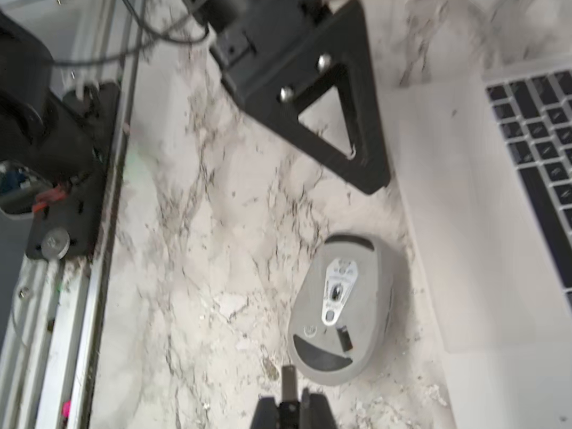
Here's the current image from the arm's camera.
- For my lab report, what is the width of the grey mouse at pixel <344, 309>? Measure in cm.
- About 7 cm.
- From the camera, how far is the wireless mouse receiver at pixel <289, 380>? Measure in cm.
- About 11 cm.
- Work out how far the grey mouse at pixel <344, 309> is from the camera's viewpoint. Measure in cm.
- About 25 cm.
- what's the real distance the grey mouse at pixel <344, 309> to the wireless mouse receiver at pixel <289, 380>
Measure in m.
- About 0.15 m.
